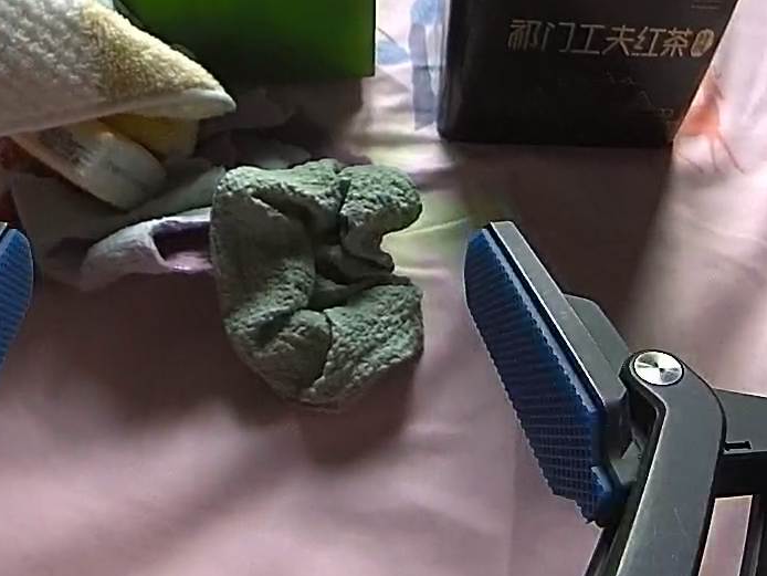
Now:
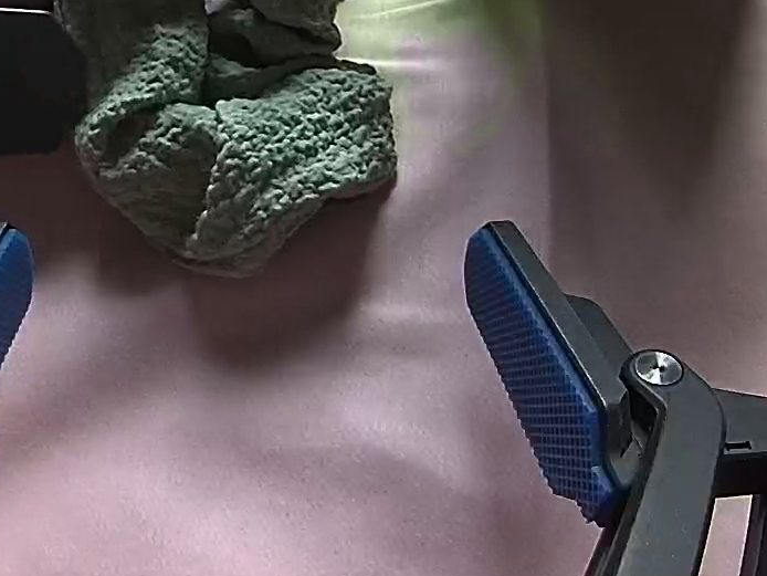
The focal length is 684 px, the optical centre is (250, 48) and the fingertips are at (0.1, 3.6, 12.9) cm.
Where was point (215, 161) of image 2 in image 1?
[330, 348]
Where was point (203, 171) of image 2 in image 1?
[319, 353]
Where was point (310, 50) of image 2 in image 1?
[376, 273]
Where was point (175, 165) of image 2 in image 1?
[300, 348]
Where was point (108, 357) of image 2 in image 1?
[249, 464]
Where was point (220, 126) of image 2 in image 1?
[332, 327]
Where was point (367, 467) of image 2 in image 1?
[414, 516]
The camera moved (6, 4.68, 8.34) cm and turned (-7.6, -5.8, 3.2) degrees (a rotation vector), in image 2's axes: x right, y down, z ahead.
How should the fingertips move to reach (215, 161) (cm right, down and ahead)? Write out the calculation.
In image 1: (330, 348)
Lens distortion: significant, but it mostly cancels in the depth
Corrected for the turn = (330, 348) rotated by (7.6, 5.8, -3.2) degrees = (410, 243)
Shift in x = 410 - 215 = 195 px
Pixels from centre = 410 - 250 = 160 px
Depth = (focal length × move right - pixels from centre × move ahead) / shift = (684 × 6 - 160 × 8.34) / 195 = (4104 - 1334.4) / 195 = 2769.6 / 195 = 14.2 cm
Right of the camera = (x - centre x) × depth / focal length = (215 - 250) × 14.2 / 684 = -0.7 cm
Down from the camera = (y - centre y) × depth / focal length = (161 - 48) × 14.2 / 684 = 2.3 cm
From the fingertips = (right, down, depth) - fingertips = (-0.7, 2.3, 14.2) - (0.1, 3.6, 12.9) = (-0.8, -1.3, 1.3) cm
If I closed now, would that point be between the fingertips? no
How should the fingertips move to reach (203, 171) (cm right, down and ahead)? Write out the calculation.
In image 1: (319, 353)
Lens distortion: significant, but it mostly cancels in the depth
Corrected for the turn = (319, 353) rotated by (7.6, 5.8, -3.2) degrees = (399, 248)
Shift in x = 399 - 203 = 196 px
Pixels from centre = 399 - 250 = 149 px
Depth = (focal length × move right - pixels from centre × move ahead) / shift = (684 × 6 - 149 × 8.34) / 196 = (4104 - 1242.66) / 196 = 2861.34 / 196 = 14.6 cm
Right of the camera = (x - centre x) × depth / focal length = (203 - 250) × 14.6 / 684 = -1.0 cm
Down from the camera = (y - centre y) × depth / focal length = (171 - 48) × 14.6 / 684 = 2.6 cm
From the fingertips = (right, down, depth) - fingertips = (-1.0, 2.6, 14.6) - (0.1, 3.6, 12.9) = (-1.1, -1.0, 1.7) cm
If I closed now, would that point be between the fingertips? no
